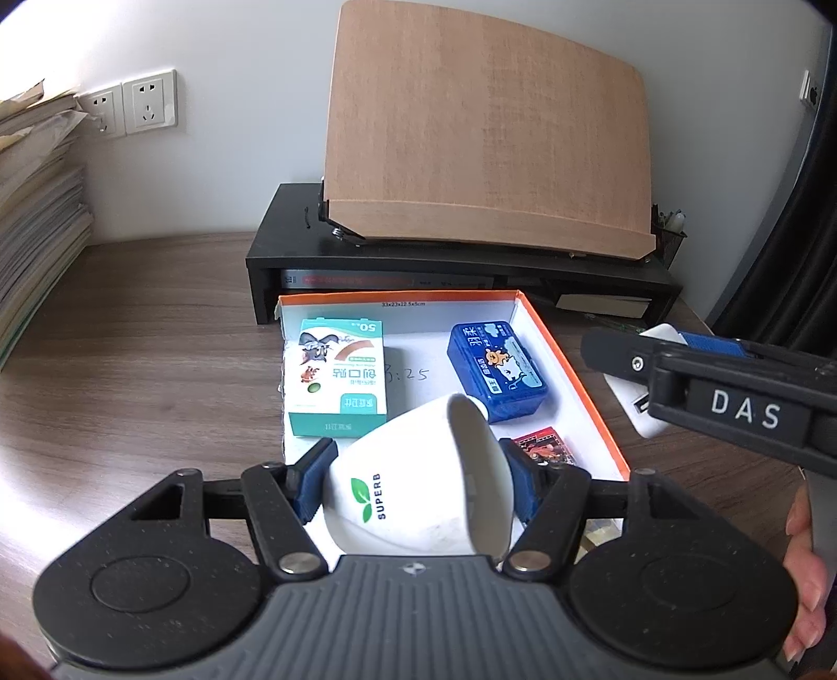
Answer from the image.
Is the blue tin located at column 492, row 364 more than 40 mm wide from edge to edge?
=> yes
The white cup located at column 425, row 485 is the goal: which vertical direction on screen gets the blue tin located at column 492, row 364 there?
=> down
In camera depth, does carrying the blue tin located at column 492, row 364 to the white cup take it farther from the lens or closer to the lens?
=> closer
